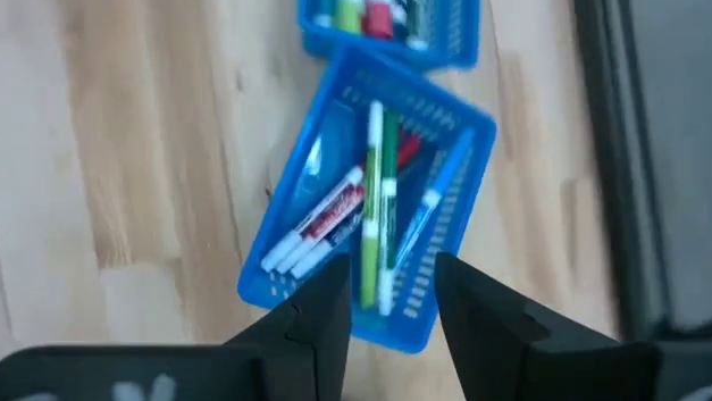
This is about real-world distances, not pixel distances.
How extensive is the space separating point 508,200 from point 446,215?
3.87 inches

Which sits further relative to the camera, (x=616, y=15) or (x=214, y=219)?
(x=616, y=15)

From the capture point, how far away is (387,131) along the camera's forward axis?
248mm

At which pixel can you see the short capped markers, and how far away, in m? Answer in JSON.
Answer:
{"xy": [374, 200], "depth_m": 0.244}

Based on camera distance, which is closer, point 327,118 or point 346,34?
point 346,34

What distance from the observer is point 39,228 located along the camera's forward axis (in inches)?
8.01

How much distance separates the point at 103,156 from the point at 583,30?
401 millimetres

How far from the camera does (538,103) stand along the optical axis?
32.3 centimetres

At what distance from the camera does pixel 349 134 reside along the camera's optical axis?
0.861ft

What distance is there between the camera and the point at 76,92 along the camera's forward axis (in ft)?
0.69

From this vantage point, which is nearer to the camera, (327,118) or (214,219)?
(214,219)

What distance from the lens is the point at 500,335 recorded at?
6.6 centimetres

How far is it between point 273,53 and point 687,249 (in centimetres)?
43.4

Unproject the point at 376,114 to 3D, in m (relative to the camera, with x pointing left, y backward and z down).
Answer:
(-0.013, -0.243, -0.057)

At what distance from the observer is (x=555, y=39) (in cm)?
33.3

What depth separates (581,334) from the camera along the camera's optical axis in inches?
2.35

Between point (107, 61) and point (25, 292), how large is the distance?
0.450 ft

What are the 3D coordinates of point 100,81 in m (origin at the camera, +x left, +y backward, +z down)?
(0.150, -0.216, -0.070)
